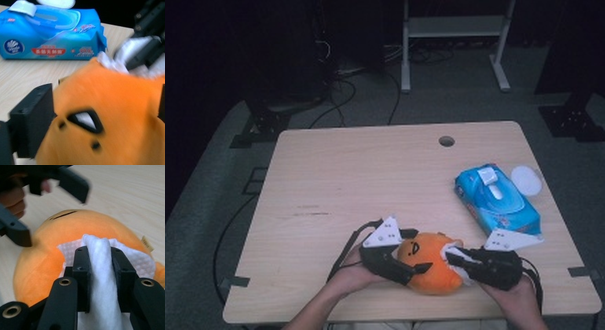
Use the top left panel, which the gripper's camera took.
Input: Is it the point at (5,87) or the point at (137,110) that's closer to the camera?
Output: point at (137,110)
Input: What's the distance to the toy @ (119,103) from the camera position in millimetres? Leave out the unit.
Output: 112
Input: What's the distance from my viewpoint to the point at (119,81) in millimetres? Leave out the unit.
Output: 121
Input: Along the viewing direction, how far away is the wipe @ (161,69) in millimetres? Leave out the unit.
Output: 145
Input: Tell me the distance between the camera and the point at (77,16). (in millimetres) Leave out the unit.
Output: 323
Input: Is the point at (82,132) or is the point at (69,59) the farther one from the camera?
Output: point at (69,59)
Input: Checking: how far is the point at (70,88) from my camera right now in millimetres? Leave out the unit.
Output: 123
